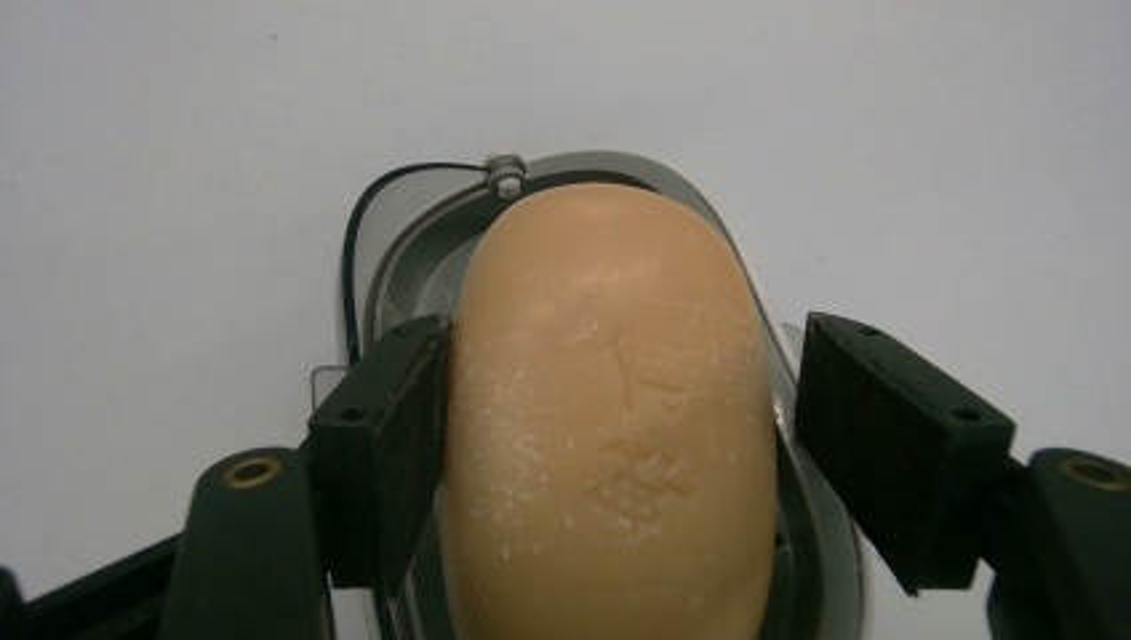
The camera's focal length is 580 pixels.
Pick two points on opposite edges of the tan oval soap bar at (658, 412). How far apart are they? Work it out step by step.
Physical size ~ 4.6 cm
Edges: (452, 412), (769, 412)
Size in the image = 769 - 452 = 317 px
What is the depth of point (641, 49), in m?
0.228
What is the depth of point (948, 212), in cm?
20.0
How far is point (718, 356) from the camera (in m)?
0.083
